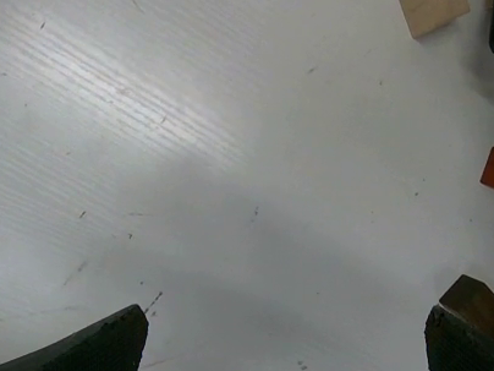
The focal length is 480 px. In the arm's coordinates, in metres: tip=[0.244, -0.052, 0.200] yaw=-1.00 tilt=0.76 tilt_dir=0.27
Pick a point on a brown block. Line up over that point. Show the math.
Brown block: pixel (437, 0)
Spot straight below the gripper: (220, 238)
Error right in the image ≈ 0.138 m
Error up in the image ≈ 0.155 m
Image right, in the arm's axes = (cos(yaw), sin(yaw)) = (cos(-1.00), sin(-1.00)) = (0.540, -0.841)
Image up, in the arm's axes = (-sin(yaw), cos(yaw)) = (0.841, 0.540)
Move = error right × image right + error up × image up = 0.138 × (0.540, -0.841) + 0.155 × (0.841, 0.540) = (0.205, -0.032) m
Target = tip + move = (0.244, -0.052) + (0.205, -0.032) = (0.449, -0.084) m
Distance to move = √(0.205² + (-0.032)²) = 0.207 m
Lined up to begin with (within 0.02 m)? 0.207 ≥ 0.02, so no
